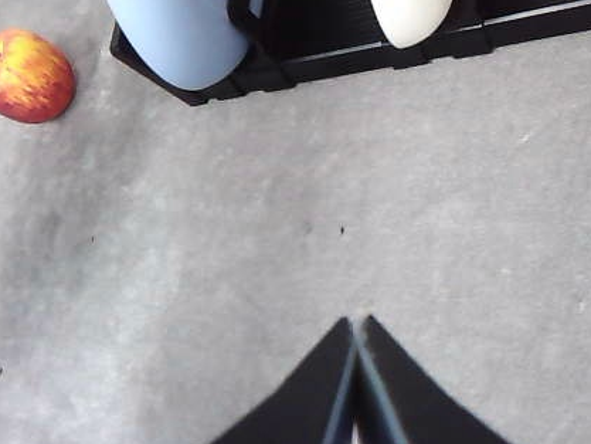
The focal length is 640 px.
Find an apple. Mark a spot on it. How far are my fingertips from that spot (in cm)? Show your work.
Where the fingertips would meet: at (359, 332), depth ≈ 13.4 cm
Apple: at (23, 77), depth ≈ 50.6 cm
Forward = object depth − fingertip depth = 50.6 − 13.4 = 37.2 cm
Right of the fingertips ≈ -26.5 cm
Down from the fingertips ≈ -13.0 cm
Distance = √(forward² + right² + down²) = √(37.2² + (-26.5)² + (-13.0)²) = 47.5 cm
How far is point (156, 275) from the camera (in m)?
0.458
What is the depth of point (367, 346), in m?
0.113
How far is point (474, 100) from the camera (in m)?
0.383
